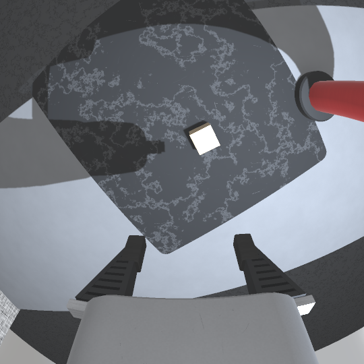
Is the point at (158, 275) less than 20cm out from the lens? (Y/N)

N

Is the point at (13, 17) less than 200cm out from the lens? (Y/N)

Y

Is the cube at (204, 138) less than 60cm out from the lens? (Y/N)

Y

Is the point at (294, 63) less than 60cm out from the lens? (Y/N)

Y

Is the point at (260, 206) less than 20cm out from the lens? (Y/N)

N

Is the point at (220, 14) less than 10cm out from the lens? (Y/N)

N

